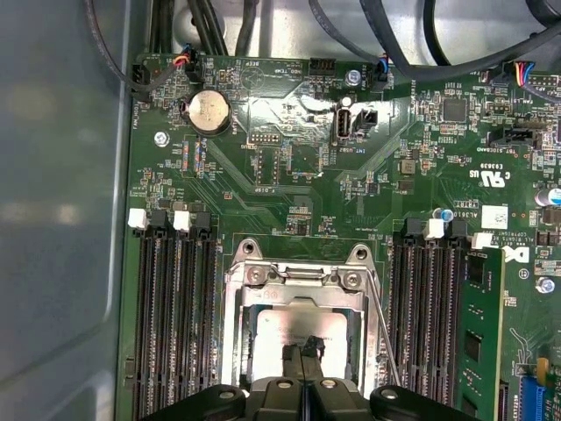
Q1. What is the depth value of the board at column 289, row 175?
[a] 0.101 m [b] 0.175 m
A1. [b]

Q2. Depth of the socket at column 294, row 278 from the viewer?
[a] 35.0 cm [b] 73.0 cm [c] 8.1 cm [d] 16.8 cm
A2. [d]

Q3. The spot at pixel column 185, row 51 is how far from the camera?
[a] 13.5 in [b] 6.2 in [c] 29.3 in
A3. [b]

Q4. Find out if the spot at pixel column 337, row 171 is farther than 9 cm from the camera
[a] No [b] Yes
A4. [b]

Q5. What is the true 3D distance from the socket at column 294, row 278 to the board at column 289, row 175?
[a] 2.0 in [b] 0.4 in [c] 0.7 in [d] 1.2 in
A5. [a]

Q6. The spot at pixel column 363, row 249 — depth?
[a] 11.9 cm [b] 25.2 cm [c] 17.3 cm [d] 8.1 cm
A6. [c]

